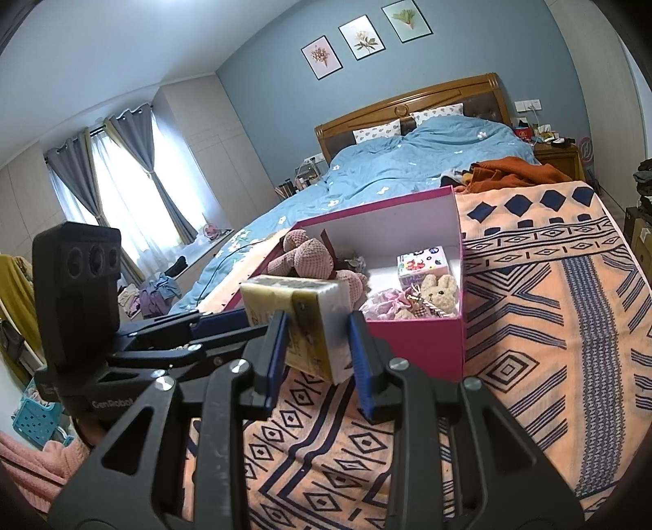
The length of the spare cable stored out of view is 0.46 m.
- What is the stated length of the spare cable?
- 0.46 m
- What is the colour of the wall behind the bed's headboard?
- The wall behind the headboard is blue.
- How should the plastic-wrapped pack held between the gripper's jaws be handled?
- It should be held with gentle, even pressure so that the soft pack is not crushed and its wrapping is not torn.
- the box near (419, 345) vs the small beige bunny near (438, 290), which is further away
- The small beige bunny.
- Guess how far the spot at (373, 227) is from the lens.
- 407 millimeters.
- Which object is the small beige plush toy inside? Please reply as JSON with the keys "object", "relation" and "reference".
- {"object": "small beige plush toy", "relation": "in", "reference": "open pink box"}
